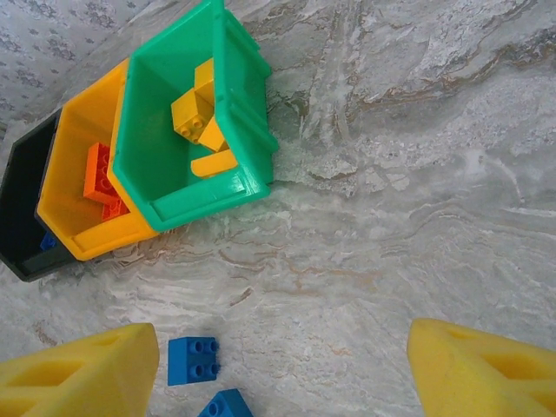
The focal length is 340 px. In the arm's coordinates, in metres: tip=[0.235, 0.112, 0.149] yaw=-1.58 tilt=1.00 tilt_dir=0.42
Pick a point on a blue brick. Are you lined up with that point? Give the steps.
Blue brick: at (193, 359)
Where the gripper would land, going straight down: (409, 348)
Error right in the picture ≈ -0.148 m
Error up in the picture ≈ -0.003 m
Picture right, in the arm's axes = (cos(yaw), sin(yaw)) = (cos(-1.58), sin(-1.58)) = (-0.009, -1.000)
Picture up, in the arm's axes = (-sin(yaw), cos(yaw)) = (1.000, -0.009)
Move = error right × picture right + error up × picture up = -0.148 × (-0.009, -1.000) + (-0.003) × (1.000, -0.009) = (-0.002, 0.148) m
Goal = tip + move = (0.235, 0.112) + (-0.002, 0.148) = (0.233, 0.260) m
Length of the move = √((-0.002)² + 0.148²) = 0.148 m
Lined up (within 0.02 m)? 0.148 ≥ 0.02, so no
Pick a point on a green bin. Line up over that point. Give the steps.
Green bin: at (209, 195)
Where the gripper would land, going straight down: (409, 348)
Error right in the picture ≈ -0.124 m
Error up in the picture ≈ 0.116 m
Picture right, in the arm's axes = (cos(yaw), sin(yaw)) = (cos(-1.58), sin(-1.58)) = (-0.009, -1.000)
Picture up, in the arm's axes = (-sin(yaw), cos(yaw)) = (1.000, -0.009)
Move = error right × picture right + error up × picture up = -0.124 × (-0.009, -1.000) + 0.116 × (1.000, -0.009) = (0.117, 0.123) m
Goal = tip + move = (0.235, 0.112) + (0.117, 0.123) = (0.352, 0.235) m
Length of the move = √(0.117² + 0.123²) = 0.170 m
Lined up to begin with (within 0.02 m)? 0.170 ≥ 0.02, so no
